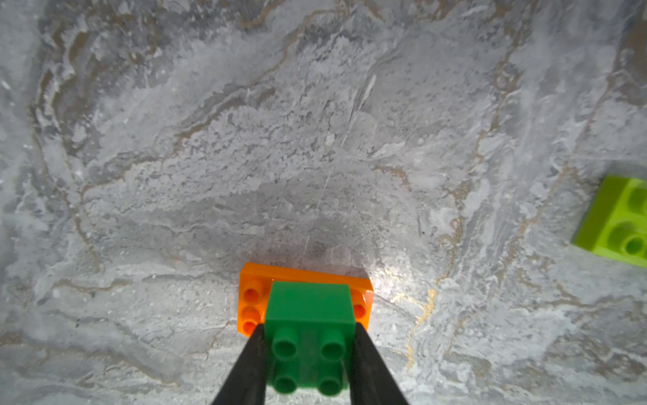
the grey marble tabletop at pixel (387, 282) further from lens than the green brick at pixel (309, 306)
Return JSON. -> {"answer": true}
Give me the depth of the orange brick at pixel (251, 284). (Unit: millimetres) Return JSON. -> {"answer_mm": 109}
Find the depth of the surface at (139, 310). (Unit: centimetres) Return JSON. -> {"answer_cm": 12.6}
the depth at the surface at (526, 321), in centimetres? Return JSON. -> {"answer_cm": 12.8}
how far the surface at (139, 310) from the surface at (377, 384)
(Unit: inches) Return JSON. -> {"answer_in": 5.1}
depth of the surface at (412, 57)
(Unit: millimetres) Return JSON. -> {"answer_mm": 102}
